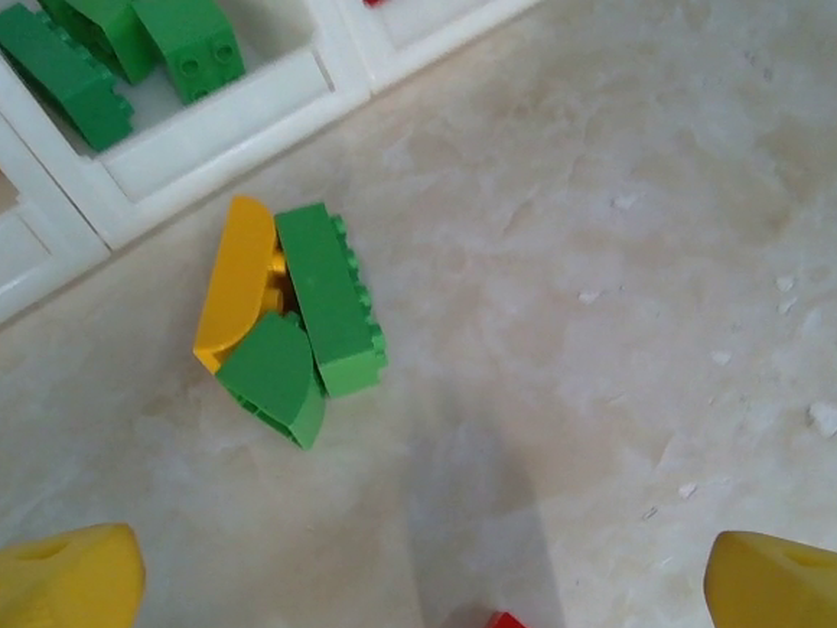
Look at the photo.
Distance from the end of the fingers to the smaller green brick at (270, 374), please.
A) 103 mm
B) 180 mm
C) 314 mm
A) 103 mm

